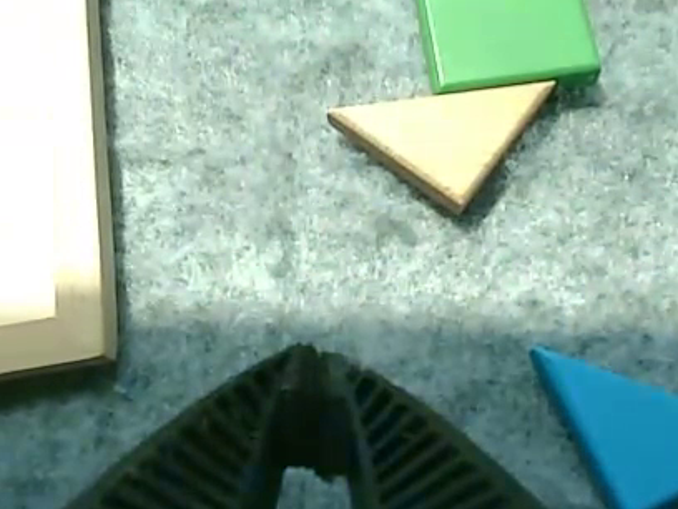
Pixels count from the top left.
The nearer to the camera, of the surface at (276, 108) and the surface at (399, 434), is the surface at (399, 434).
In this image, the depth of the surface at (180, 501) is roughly 0.091 m.
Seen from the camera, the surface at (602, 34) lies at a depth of 0.167 m.
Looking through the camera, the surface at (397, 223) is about 0.158 m away.
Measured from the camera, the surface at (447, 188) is 0.150 m away.
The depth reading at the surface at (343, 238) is 0.158 m.
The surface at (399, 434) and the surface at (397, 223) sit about 0.063 m from each other.
